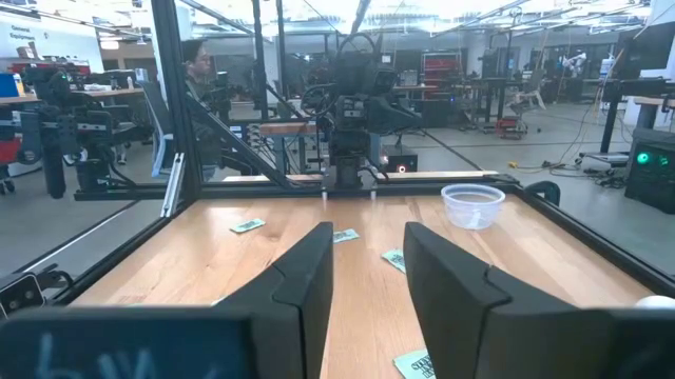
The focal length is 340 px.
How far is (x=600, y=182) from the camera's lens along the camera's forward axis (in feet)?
11.160

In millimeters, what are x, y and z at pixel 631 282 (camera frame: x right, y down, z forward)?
(373, 118, 429)

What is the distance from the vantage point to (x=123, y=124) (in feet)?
2.913

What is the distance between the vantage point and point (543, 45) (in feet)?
14.024

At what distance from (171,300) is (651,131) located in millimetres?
3922

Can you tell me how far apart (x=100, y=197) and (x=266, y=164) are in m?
0.418

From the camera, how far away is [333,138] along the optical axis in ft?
2.396

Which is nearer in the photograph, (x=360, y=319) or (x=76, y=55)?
(x=360, y=319)

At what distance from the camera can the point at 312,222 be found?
2.094ft

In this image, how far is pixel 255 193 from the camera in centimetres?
77.7

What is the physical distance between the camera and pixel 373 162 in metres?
0.799

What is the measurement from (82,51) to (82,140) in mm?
4492

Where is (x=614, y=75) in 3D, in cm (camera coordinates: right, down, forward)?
(278.5, -115.2, 340.4)

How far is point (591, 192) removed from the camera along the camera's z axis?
3.274m

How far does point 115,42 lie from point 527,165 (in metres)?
5.098

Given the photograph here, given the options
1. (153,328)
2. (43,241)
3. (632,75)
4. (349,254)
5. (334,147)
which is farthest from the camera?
(632,75)

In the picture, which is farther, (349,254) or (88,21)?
(88,21)

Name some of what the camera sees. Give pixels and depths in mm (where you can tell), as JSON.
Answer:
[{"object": "clear tub", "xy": [471, 203]}, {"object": "packets", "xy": [393, 259], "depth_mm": 501}]
